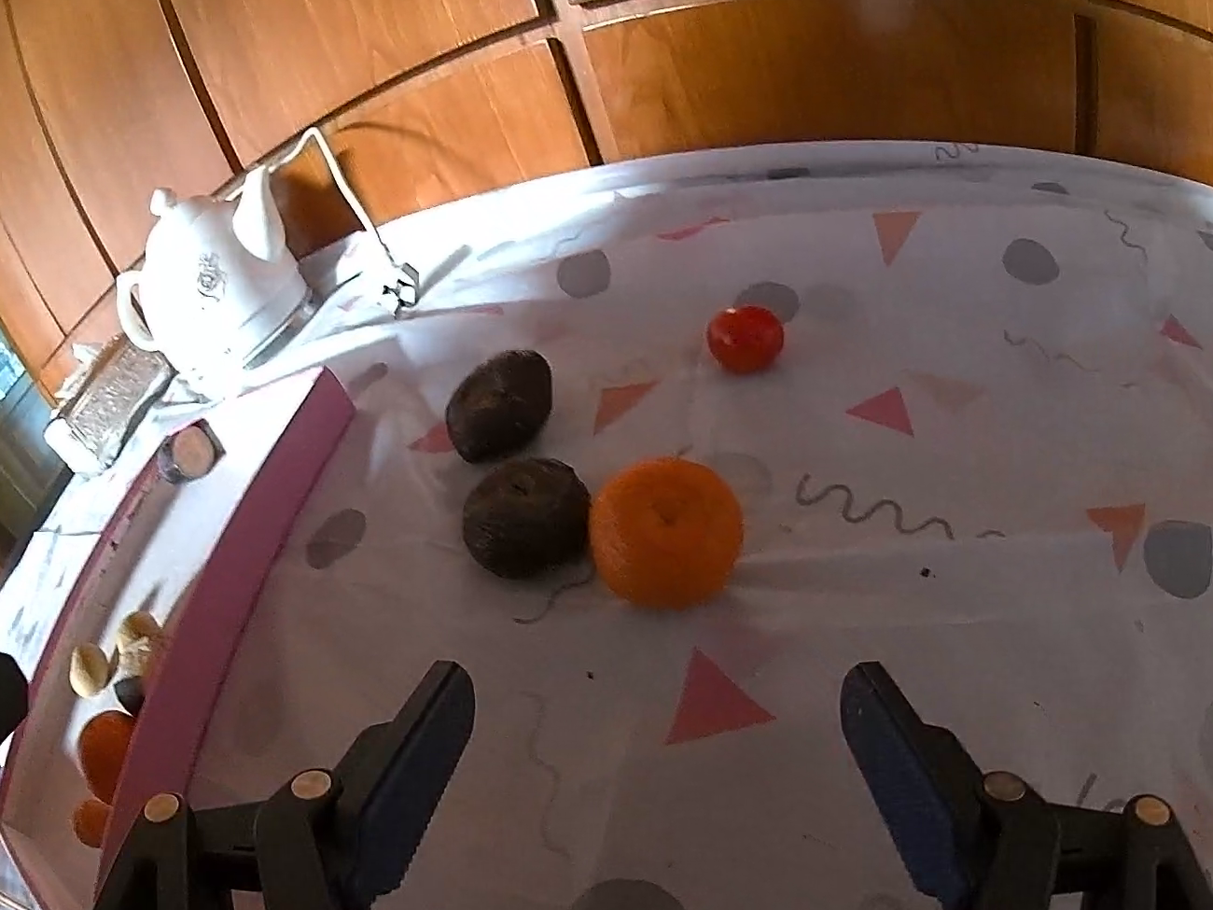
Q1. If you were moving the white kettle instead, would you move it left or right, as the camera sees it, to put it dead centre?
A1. right

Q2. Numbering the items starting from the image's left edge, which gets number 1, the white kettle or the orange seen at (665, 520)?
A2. the white kettle

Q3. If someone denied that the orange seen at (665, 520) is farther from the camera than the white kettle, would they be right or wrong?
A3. right

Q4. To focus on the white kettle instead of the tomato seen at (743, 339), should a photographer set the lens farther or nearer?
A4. farther

